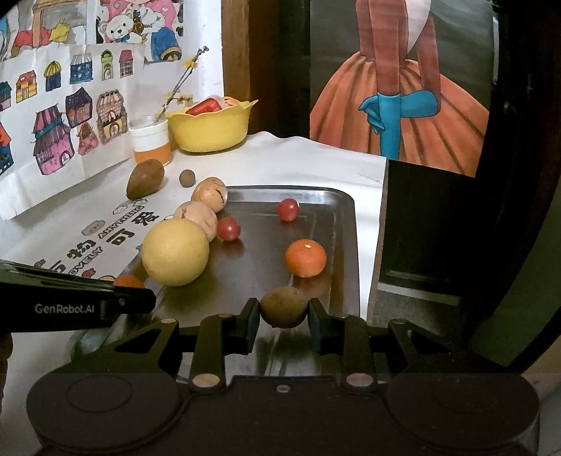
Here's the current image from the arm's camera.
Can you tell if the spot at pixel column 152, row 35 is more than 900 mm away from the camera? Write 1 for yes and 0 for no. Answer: 0
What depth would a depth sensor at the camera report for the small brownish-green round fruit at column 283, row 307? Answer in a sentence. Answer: The range from the camera to the small brownish-green round fruit at column 283, row 307 is 133 mm.
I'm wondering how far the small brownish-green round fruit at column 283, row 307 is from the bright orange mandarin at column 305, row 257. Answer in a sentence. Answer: The segment joining the bright orange mandarin at column 305, row 257 and the small brownish-green round fruit at column 283, row 307 has a length of 78 mm.
